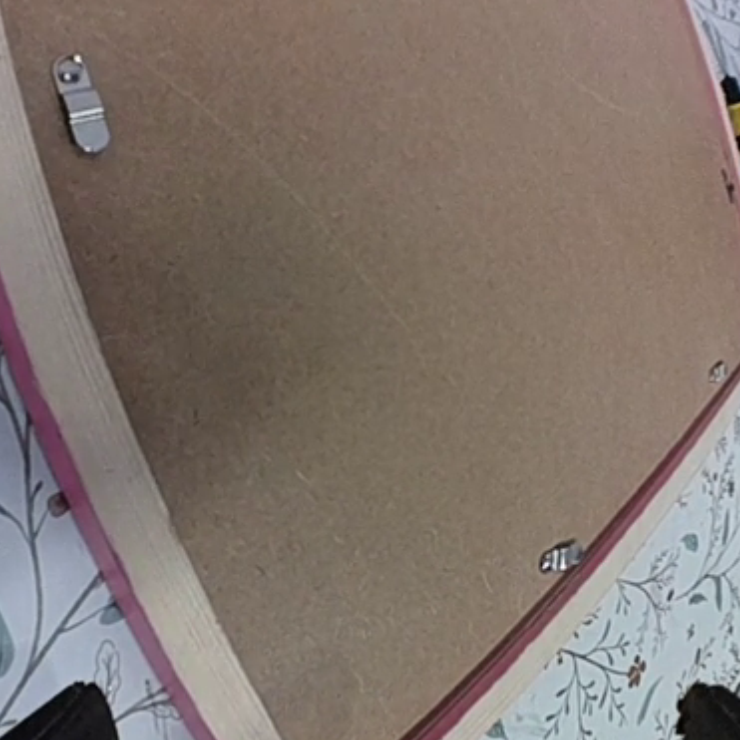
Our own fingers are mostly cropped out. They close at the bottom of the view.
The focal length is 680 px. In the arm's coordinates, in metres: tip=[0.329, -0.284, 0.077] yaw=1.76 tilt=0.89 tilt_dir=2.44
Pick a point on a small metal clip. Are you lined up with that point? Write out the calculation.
Small metal clip: pixel (82, 104)
Going straight down, the gripper lands at: (214, 648)
Gap right in the image: about -0.032 m
Gap up in the image: about 0.113 m
Image right, in the arm's axes = (cos(yaw), sin(yaw)) = (cos(1.76), sin(1.76)) = (-0.188, 0.982)
Image up, in the arm's axes = (-sin(yaw), cos(yaw)) = (-0.982, -0.188)
Move = gap right * image right + gap up * image up = -0.032 * (-0.188, 0.982) + 0.113 * (-0.982, -0.188) = (-0.105, -0.053) m
Goal = tip + move = (0.329, -0.284) + (-0.105, -0.053) = (0.224, -0.337) m
Length of the move = sqrt((-0.105)^2 + (-0.053)^2) = 0.118 m
Lined up (within 0.02 m)? 0.118 >= 0.02, so no
